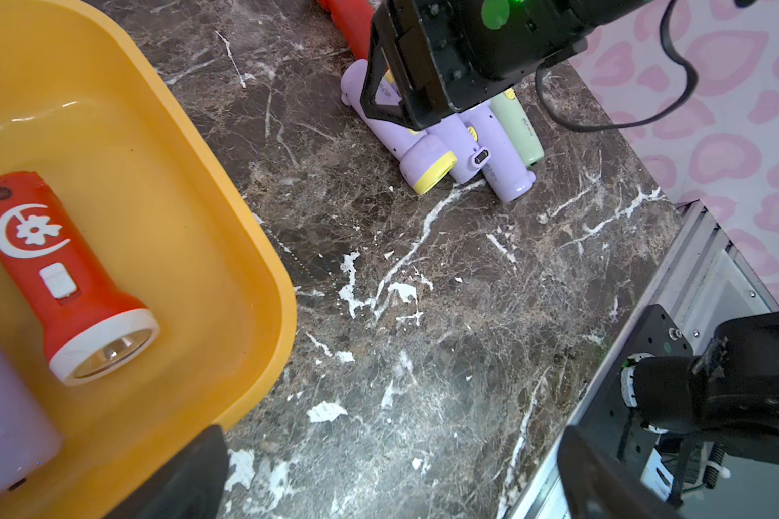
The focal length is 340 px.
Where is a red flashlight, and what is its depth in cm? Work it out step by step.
Pixel: (99, 325)
Edge pixels: (12, 173), (116, 368)
Size in pixels = √((116 - 12)² + (368 - 173)²) = 221 px
Physical size ≈ 11.7 cm
Distance from the camera = focal length · physical size / size in pixels = 340 · 11.7 / 221 = 18.0 cm
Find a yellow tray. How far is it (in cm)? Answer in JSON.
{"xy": [42, 93], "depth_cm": 21.8}
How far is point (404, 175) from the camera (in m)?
0.304
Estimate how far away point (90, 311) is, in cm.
17.5
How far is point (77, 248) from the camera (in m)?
0.189
